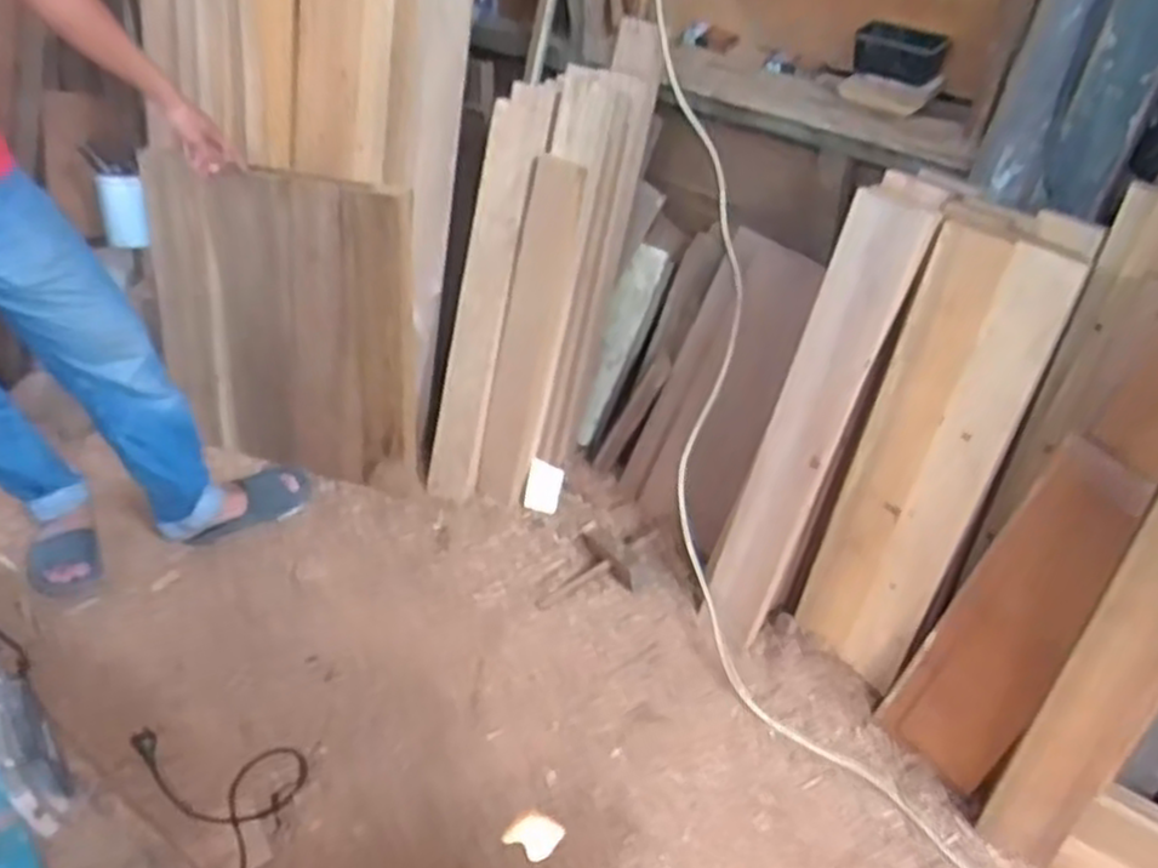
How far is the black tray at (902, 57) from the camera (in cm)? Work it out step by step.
Edge pixels: (854, 44), (944, 64)
Real span ≈ 15.7 cm
Apparent span = √((944 - 854)² + (64 - 44)²) = 92 px
Focal length ≈ 930 px
Depth = focal length · real span / apparent span = 930 · 15.7 / 92 = 158.7 cm
